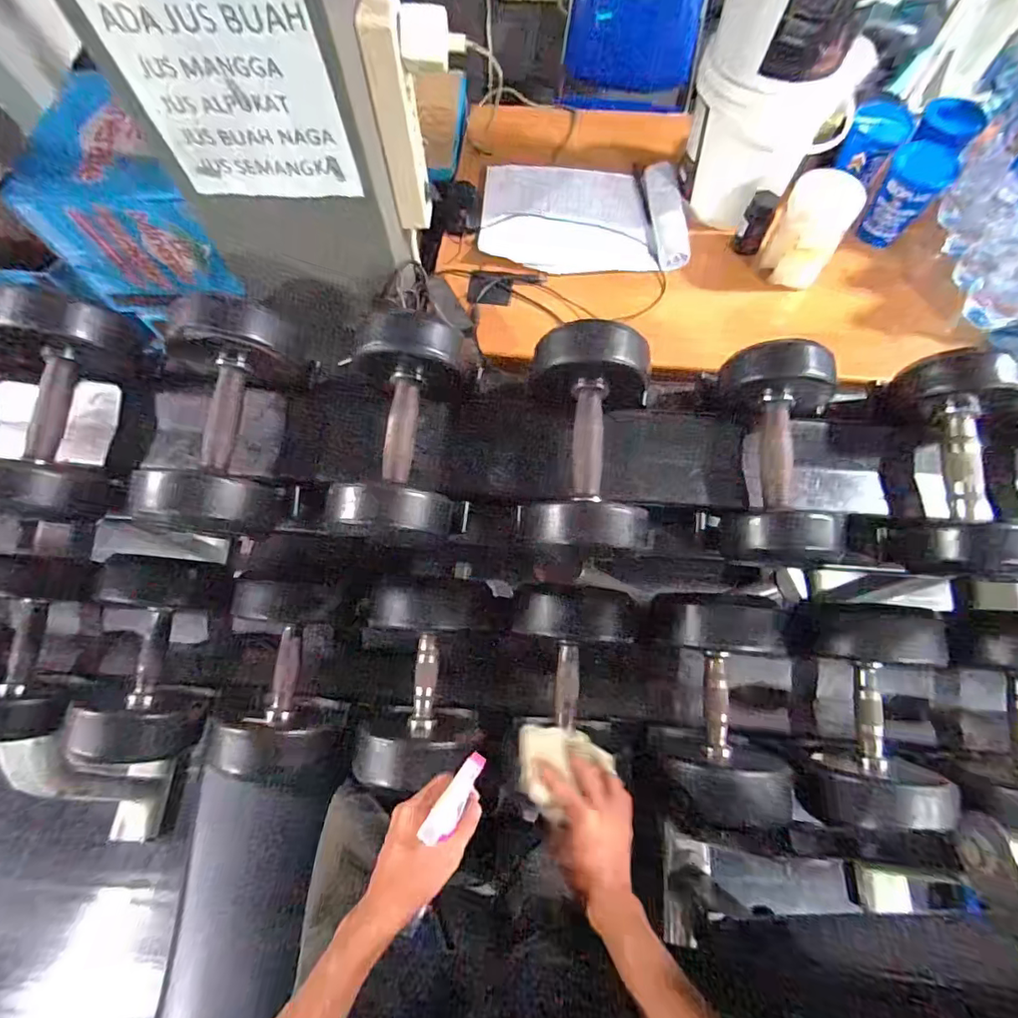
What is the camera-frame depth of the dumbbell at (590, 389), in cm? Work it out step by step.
Edge pixels: (584, 319), (583, 550)
Actual size across the line of sight ≈ 25.5 cm
Size in the image = √((584 - 583)² + (550 - 319)²) = 231 px
Focal length ≈ 510 px
Distance from the camera = focal length · actual size / size in the image = 510 · 25.5 / 231 = 56.3 cm
